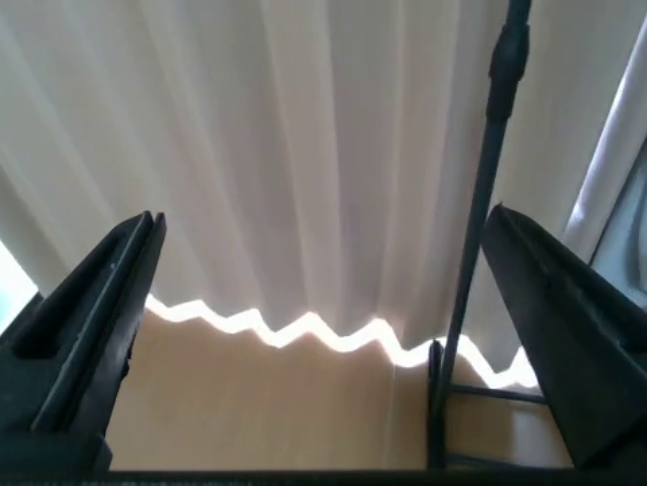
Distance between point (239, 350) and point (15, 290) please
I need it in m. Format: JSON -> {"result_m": 0.71}
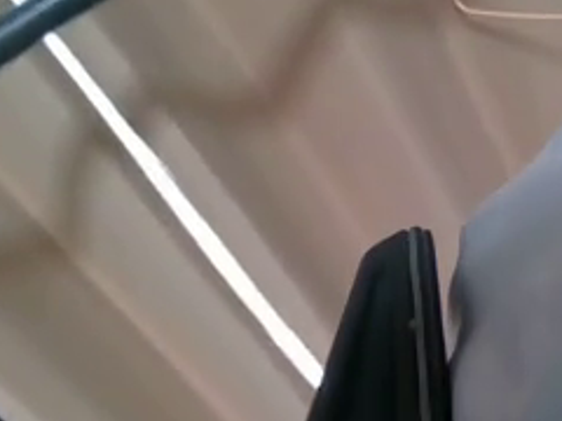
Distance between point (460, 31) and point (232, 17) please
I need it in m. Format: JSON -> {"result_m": 0.19}
